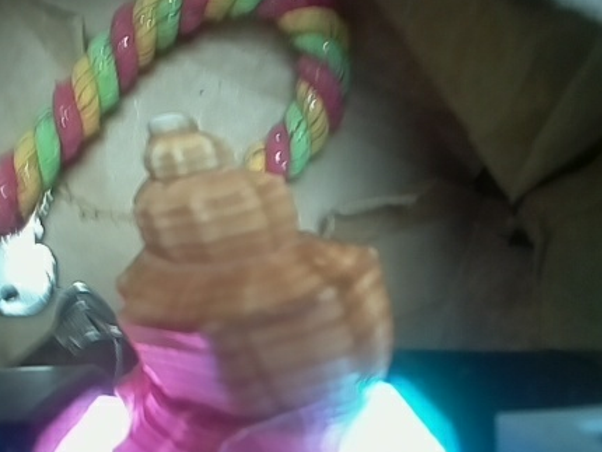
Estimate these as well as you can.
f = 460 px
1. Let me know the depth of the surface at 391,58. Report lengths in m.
0.165
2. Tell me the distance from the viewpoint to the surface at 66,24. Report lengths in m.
0.149
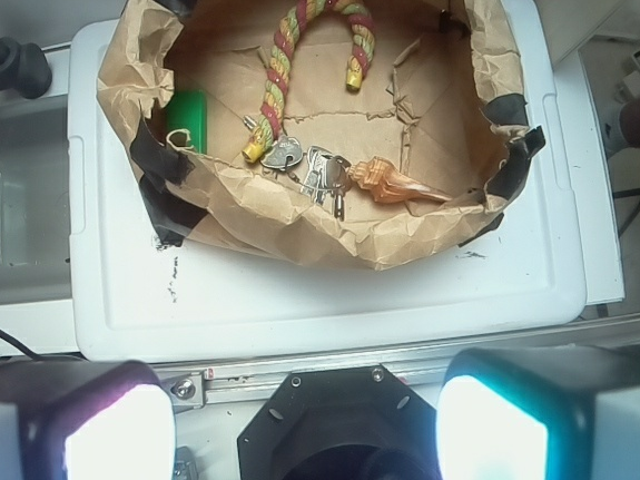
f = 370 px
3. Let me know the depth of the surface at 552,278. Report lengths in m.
0.297
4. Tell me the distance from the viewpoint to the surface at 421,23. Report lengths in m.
0.312
